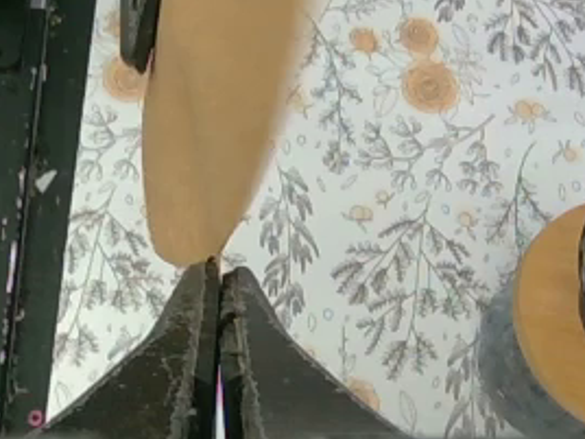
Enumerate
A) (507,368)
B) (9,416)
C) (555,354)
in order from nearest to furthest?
(555,354) < (9,416) < (507,368)

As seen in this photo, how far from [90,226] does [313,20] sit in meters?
0.213

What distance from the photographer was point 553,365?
0.420 m

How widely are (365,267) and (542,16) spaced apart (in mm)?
235

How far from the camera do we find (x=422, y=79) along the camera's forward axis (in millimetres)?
591

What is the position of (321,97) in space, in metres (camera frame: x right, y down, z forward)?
(0.019, -0.083, 0.577)

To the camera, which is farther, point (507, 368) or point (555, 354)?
point (507, 368)

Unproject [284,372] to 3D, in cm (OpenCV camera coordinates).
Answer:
(-0.1, 1.7, 9.8)

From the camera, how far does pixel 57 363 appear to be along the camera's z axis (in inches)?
19.46

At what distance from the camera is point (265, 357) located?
102 millimetres

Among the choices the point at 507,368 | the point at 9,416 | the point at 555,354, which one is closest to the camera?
the point at 555,354

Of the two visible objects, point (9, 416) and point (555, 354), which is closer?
point (555, 354)

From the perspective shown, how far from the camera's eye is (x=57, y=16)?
1.898 feet

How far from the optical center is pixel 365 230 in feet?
1.796

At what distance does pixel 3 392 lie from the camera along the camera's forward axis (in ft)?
1.594

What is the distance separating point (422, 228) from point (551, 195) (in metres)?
0.091

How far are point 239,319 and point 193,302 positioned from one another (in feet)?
0.037

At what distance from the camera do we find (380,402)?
20.09 inches

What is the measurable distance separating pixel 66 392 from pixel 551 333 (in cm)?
26.7

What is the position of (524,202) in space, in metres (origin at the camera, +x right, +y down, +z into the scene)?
(0.150, -0.012, 0.568)

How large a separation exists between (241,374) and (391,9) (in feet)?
1.779

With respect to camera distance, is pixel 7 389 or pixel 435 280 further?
pixel 435 280

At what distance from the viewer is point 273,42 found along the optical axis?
12.4 centimetres
